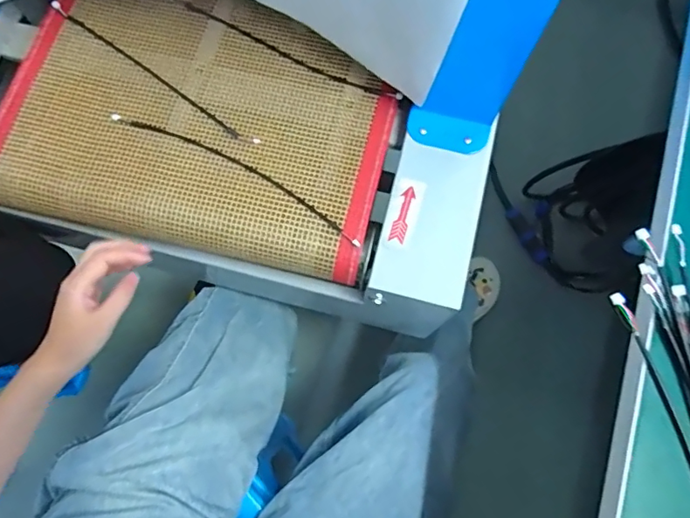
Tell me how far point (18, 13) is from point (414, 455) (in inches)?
25.26

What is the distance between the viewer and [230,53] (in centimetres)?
53.4

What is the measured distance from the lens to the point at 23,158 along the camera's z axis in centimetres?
49.4

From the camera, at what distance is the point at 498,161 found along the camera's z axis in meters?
1.12

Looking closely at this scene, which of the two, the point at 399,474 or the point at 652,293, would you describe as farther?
the point at 399,474

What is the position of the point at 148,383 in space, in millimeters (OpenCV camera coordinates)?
(-222, 141, 562)

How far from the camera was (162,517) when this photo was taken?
0.47 metres

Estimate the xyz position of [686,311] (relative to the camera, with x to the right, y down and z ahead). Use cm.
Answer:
(21.7, 3.3, 32.3)

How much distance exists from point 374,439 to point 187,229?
30.2 centimetres

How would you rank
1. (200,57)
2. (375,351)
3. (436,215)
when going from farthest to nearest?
(375,351) > (200,57) > (436,215)

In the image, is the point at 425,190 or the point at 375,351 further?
the point at 375,351

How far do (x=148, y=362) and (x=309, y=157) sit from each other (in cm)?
31.3

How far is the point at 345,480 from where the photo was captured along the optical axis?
527 mm

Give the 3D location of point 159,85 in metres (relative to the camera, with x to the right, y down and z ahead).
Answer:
(-0.193, -0.180, 0.519)

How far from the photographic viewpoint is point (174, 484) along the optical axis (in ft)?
1.61

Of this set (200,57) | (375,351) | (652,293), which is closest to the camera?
(652,293)

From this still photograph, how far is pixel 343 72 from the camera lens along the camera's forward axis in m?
0.53

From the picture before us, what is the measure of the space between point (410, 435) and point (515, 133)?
0.75 meters

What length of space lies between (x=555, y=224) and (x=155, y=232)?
2.781 ft

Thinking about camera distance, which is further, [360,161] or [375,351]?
[375,351]

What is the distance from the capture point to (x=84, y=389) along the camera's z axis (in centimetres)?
98.8

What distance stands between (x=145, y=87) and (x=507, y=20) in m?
0.36

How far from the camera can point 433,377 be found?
23.38 inches
